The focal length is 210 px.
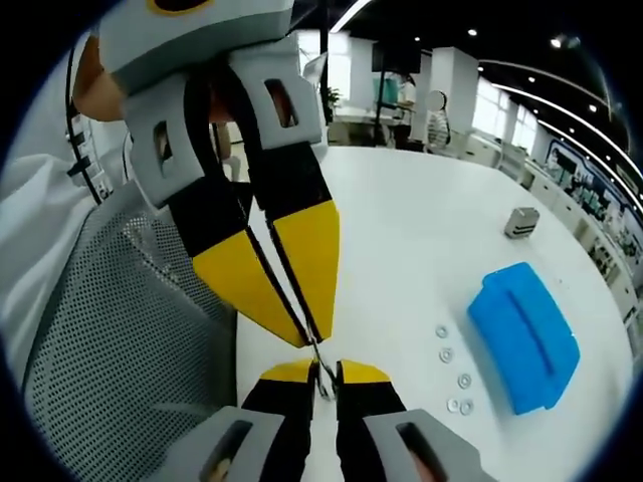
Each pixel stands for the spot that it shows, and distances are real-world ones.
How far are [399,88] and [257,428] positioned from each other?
6.353ft

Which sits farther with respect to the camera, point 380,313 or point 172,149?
point 380,313

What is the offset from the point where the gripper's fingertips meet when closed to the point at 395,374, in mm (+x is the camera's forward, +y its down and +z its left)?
(34, 41, -59)

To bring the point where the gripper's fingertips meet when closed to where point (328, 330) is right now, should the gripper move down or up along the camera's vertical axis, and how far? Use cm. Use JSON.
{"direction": "up", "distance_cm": 3.6}

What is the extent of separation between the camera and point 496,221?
36.1 cm

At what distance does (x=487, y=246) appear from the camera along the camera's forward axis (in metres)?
0.293

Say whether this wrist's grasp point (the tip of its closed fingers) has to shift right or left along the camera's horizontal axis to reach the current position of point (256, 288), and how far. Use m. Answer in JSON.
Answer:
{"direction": "left", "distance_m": 0.024}

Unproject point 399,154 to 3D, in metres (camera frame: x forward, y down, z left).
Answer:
(0.642, -0.355, -0.261)

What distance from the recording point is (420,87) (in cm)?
310.3

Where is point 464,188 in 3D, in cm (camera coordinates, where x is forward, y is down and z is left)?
(47.5, -19.0, -39.1)

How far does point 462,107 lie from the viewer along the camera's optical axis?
105.22 inches

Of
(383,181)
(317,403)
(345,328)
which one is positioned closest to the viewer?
(317,403)

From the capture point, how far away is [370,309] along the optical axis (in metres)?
0.210

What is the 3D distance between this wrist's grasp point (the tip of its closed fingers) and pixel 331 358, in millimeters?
54

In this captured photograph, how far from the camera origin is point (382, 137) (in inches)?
78.41

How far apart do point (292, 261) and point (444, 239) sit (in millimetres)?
310

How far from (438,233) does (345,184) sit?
0.694 feet

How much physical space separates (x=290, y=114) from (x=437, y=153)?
7.356 feet

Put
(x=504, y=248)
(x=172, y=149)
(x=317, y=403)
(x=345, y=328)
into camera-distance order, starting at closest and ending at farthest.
(x=172, y=149) < (x=317, y=403) < (x=345, y=328) < (x=504, y=248)

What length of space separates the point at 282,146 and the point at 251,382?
0.576 ft

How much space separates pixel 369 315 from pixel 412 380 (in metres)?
0.078

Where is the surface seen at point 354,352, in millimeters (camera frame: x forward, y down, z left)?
(176, 86, -27)

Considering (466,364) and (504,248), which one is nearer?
(466,364)

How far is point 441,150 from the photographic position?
5.575 feet

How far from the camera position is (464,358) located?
0.162m

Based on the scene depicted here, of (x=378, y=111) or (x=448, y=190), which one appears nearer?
(x=448, y=190)

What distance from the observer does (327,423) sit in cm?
12.9
